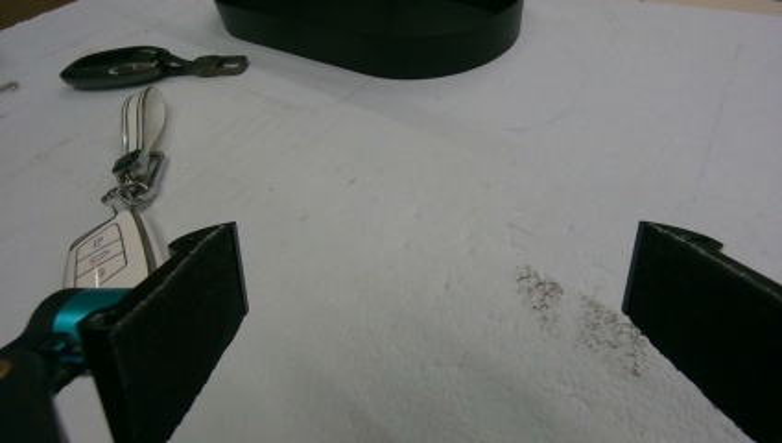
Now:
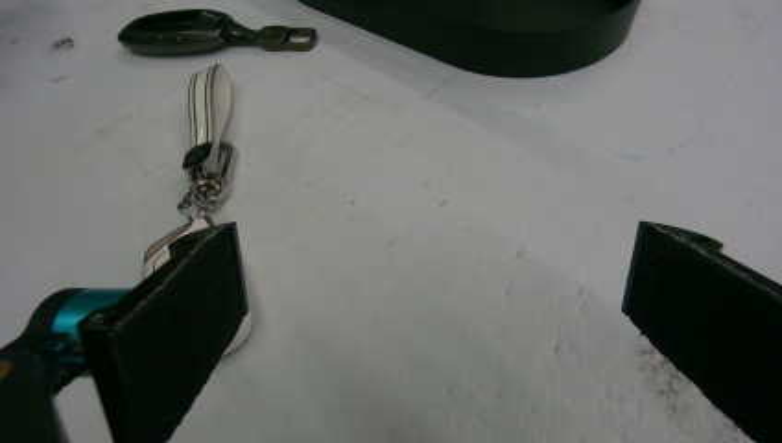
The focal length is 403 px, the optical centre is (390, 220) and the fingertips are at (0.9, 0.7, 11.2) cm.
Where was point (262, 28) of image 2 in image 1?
[197, 58]
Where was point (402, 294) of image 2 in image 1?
[312, 256]
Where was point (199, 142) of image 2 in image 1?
[129, 150]
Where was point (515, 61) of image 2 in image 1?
[419, 64]
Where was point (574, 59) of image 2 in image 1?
[471, 59]
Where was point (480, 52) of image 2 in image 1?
[387, 59]
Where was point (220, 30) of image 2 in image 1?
[157, 61]
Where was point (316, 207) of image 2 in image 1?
[238, 196]
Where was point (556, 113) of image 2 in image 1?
[455, 103]
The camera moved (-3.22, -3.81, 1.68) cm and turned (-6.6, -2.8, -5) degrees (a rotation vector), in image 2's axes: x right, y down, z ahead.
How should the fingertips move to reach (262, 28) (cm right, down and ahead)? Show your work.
Match in image 1: (197, 58)
Lens distortion: small
With the camera's turn undone = (197, 58) rotated by (6.6, 2.8, 5) degrees = (228, -11)
Parallax in y = -11 - 28 = -39 px
Pixels from centre = -11 - 220 = -231 px
Depth = (focal length * move down - pixels from centre * move ahead) / parallax = (403 * (-3.81) - (-231) * 1.68) / (-39) = (-1535.43 - (-388.08)) / (-39) = -1147.35 / (-39) = 29.4 cm
Right of the camera = (x - centre x) * depth / focal length = (262 - 390) * 29.4 / 403 = -9.3 cm
Down from the camera = (y - centre y) * depth / focal length = (28 - 220) * 29.4 / 403 = -14.0 cm
From the fingertips = (right, down, depth) - fingertips = (-9.3, -14.0, 29.4) - (0.9, 0.7, 11.2) = (-10.2, -14.7, 18.2) cm
Is that point where the fingertips would close? no
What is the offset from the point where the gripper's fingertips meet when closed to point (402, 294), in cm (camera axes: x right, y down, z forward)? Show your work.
Match in image 1: (312, 256)
Lens distortion: small
With the camera's turn undone = (312, 256) rotated by (6.6, 2.8, 5) degrees = (332, 203)
Parallax in y = 203 - 294 = -91 px
Pixels from centre = 203 - 220 = -17 px
Depth = (focal length * move down - pixels from centre * move ahead) / parallax = (403 * (-3.81) - (-17) * 1.68) / (-91) = (-1535.43 - (-28.56)) / (-91) = -1506.87 / (-91) = 16.6 cm
Right of the camera = (x - centre x) * depth / focal length = (402 - 390) * 16.6 / 403 = 0.5 cm
Down from the camera = (y - centre y) * depth / focal length = (294 - 220) * 16.6 / 403 = 3.0 cm
From the fingertips = (right, down, depth) - fingertips = (0.5, 3.0, 16.6) - (0.9, 0.7, 11.2) = (-0.4, 2.3, 5.4) cm
Is that point where the fingertips would close? no
